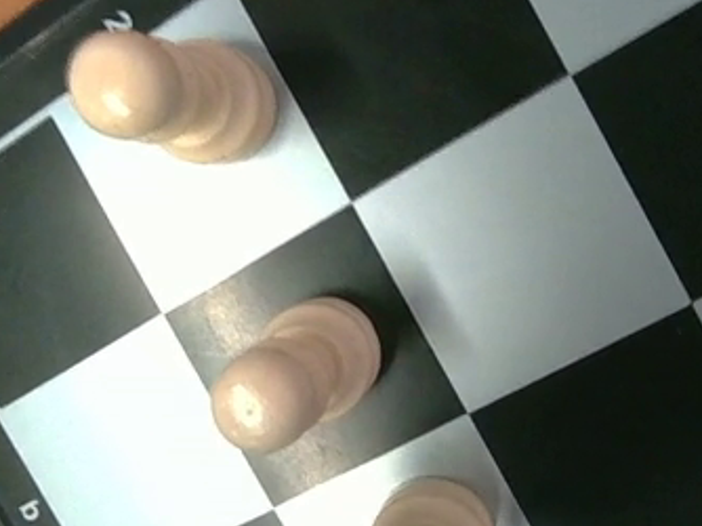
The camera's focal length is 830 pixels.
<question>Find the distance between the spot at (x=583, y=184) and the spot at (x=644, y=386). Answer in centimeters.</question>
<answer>approx. 2.6cm</answer>
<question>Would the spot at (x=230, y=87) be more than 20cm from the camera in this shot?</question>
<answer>no</answer>
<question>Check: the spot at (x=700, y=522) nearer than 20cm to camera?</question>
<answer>yes</answer>
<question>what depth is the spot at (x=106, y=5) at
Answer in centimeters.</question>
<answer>approx. 11.4cm</answer>
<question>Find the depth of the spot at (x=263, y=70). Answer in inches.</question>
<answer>approx. 4.3in</answer>
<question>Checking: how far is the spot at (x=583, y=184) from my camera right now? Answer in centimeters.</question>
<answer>approx. 10.0cm</answer>
